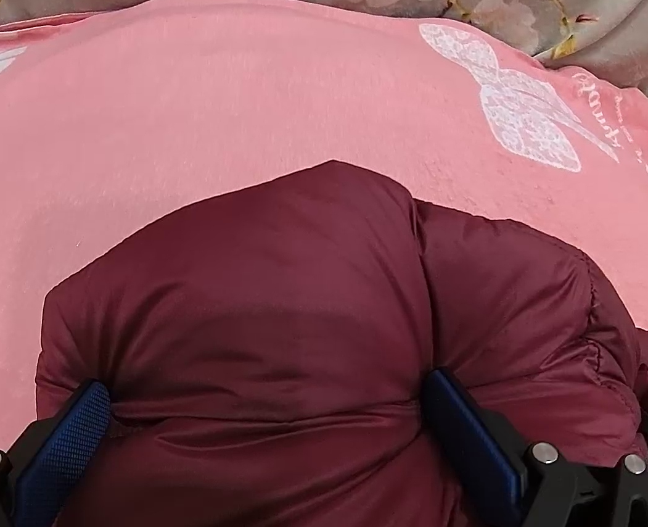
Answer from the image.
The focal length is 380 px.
Q1. Locate a maroon quilted puffer jacket with one point.
A1. 263,310

Q2. Does the gap between the lens and the point at 491,379 exceed 4.7 cm?
A2. yes

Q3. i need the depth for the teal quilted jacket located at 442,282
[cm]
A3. not in frame

Q4. Compute the depth of the pink plush blanket located at 201,112 in camera coordinates. [cm]
A4. 24.4

